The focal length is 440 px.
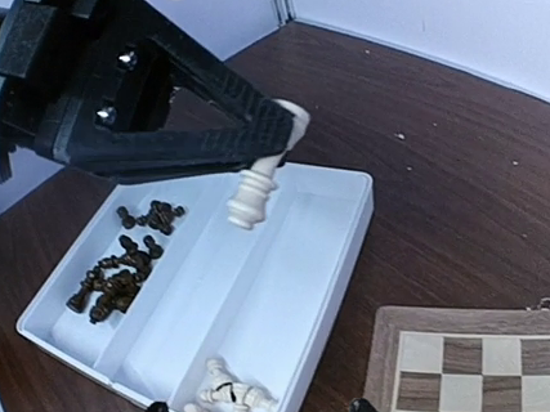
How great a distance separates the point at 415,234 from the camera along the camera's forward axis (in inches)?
15.86

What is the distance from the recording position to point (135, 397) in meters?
0.301

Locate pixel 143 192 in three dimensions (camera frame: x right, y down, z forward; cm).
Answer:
(-15.5, -1.5, 50.1)

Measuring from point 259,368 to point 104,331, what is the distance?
158mm

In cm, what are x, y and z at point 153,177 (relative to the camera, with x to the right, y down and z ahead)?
(-5.0, -1.2, 17.5)

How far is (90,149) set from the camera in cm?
13.9

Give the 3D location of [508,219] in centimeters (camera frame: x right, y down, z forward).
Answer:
(22.8, 1.5, 38.8)

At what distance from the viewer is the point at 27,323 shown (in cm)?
37.1

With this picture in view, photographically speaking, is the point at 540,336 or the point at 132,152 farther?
the point at 540,336

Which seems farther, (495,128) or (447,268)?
(495,128)

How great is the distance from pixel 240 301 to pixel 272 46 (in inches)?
19.32

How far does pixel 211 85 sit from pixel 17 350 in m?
0.402

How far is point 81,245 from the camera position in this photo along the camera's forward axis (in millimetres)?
429

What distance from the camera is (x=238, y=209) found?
155 mm

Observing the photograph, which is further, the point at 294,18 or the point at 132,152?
the point at 294,18

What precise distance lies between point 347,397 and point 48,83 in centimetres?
29.5

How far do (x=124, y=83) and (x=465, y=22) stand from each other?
560mm

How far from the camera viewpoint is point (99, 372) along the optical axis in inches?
12.57

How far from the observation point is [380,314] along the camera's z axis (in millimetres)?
330

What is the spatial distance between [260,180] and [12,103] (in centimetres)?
9.1

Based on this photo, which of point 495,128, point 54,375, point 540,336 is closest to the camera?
point 540,336

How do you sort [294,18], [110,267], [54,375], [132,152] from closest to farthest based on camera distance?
[132,152] < [54,375] < [110,267] < [294,18]

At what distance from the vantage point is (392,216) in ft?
1.386
